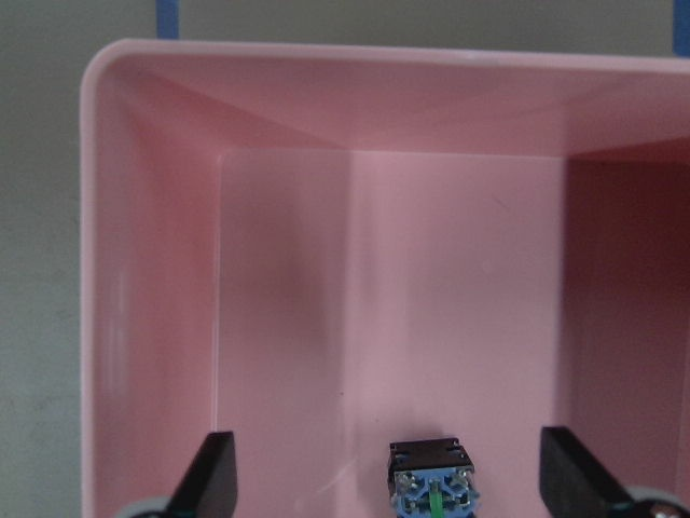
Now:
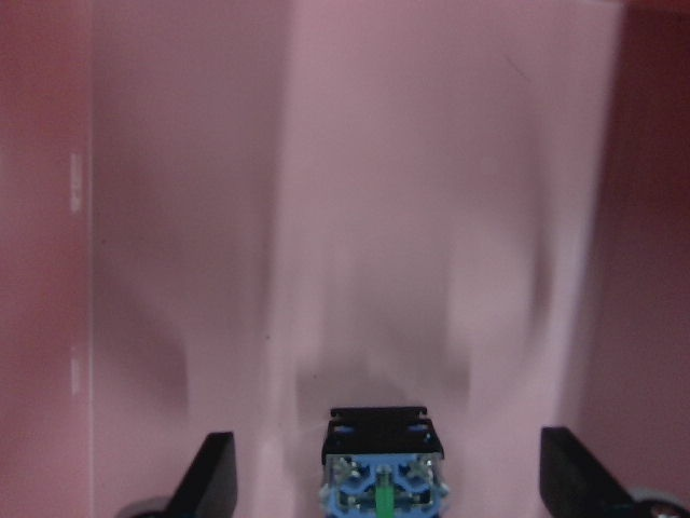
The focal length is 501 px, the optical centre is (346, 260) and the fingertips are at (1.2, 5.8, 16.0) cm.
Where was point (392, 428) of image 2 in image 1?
[437, 452]
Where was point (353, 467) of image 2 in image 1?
[412, 480]
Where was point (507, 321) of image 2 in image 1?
[508, 372]
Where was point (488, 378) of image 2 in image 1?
[500, 414]
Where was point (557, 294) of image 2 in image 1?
[541, 350]
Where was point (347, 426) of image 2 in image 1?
[404, 454]
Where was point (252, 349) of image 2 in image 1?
[331, 402]
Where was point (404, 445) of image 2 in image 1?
[446, 461]
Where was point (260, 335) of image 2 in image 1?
[336, 392]
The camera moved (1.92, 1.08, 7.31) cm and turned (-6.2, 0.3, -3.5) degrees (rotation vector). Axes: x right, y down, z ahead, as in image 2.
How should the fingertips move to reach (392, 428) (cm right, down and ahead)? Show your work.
In image 1: (437, 452)
Lens distortion: small
Without the rotation = (437, 452) rotated by (6.2, -0.3, 3.5) degrees = (421, 397)
Shift in y = 397 − 428 = -31 px
Pixels from centre = 397 − 260 = 137 px
Depth = (focal length × move down − pixels from centre × move ahead) ÷ shift = (501 × 1.08 − 137 × 7.31) ÷ (-31) = (541.08 − 1001.47) ÷ (-31) = -460.39 ÷ (-31) = 14.9 cm
Right of the camera = (x − centre x) × depth ÷ focal length = (392 − 346) × 14.9 ÷ 501 = 1.4 cm
Down from the camera = (y − centre y) × depth ÷ focal length = (428 − 260) × 14.9 ÷ 501 = 5.0 cm
From the fingertips = (right, down, depth) − fingertips = (1.4, 5.0, 14.9) − (1.2, 5.8, 16.0) = (0.2, -0.8, -1.1) cm
Between the fingers? yes
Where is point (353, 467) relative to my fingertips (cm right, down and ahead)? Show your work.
In image 1: (412, 480)
Lens distortion: small
Without the rotation = (412, 480) rotated by (6.2, -0.3, 3.5) degrees = (395, 421)
Shift in y = 421 − 467 = -46 px
Pixels from centre = 421 − 260 = 161 px
Depth = (focal length × move down − pixels from centre × move ahead) ÷ shift = (501 × 1.08 − 161 × 7.31) ÷ (-46) = (541.08 − 1176.91) ÷ (-46) = -635.83 ÷ (-46) = 13.8 cm
Right of the camera = (x − centre x) × depth ÷ focal length = (353 − 346) × 13.8 ÷ 501 = 0.2 cm
Down from the camera = (y − centre y) × depth ÷ focal length = (467 − 260) × 13.8 ÷ 501 = 5.7 cm
From the fingertips = (right, down, depth) − fingertips = (0.2, 5.7, 13.8) − (1.2, 5.8, 16.0) = (-1.0, -0.1, -2.2) cm
Between the fingers? yes
